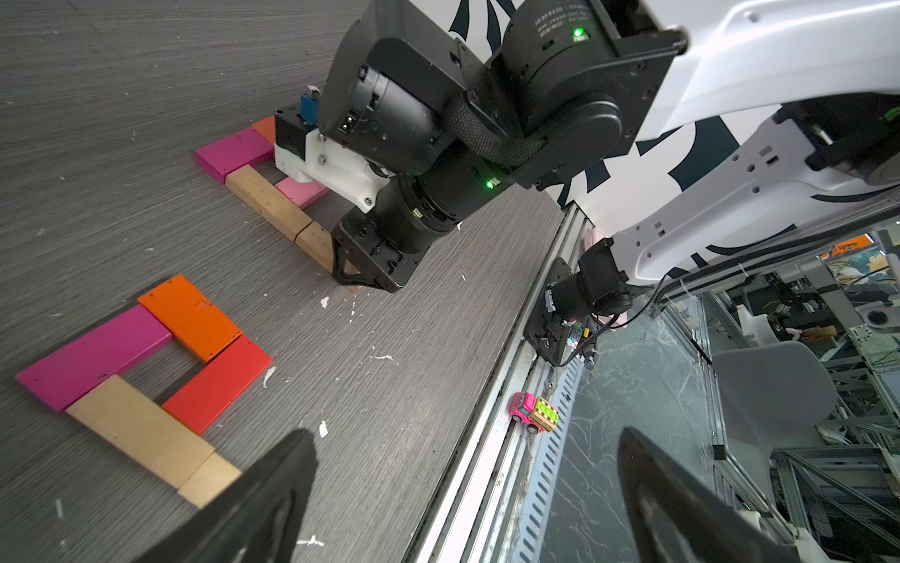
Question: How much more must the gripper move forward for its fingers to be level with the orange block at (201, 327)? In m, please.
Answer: roughly 0.125 metres

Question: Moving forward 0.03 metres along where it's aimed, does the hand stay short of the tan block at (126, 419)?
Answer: yep

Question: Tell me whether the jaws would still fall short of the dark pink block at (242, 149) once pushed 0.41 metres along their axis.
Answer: nope

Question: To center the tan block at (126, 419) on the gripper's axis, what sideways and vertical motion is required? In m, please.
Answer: left 0.202 metres; down 0.073 metres

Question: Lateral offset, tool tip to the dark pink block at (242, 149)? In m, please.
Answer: left 0.209 metres

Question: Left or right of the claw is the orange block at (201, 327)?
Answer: left

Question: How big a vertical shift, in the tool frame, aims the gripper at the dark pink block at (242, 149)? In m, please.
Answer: up 0.049 metres

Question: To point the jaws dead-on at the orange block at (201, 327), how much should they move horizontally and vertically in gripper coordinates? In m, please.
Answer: left 0.188 metres; down 0.050 metres

